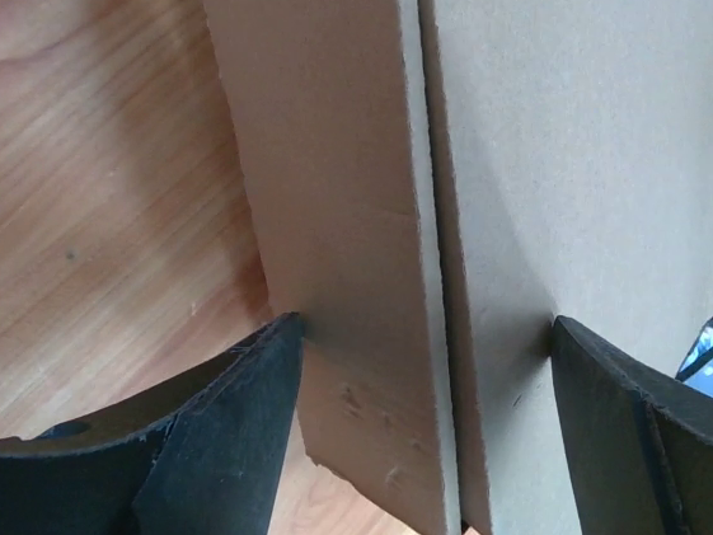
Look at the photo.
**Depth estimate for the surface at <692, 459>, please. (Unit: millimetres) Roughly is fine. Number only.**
65

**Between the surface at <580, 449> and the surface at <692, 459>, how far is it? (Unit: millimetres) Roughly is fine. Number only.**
52

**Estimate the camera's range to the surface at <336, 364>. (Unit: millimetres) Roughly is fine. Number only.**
145

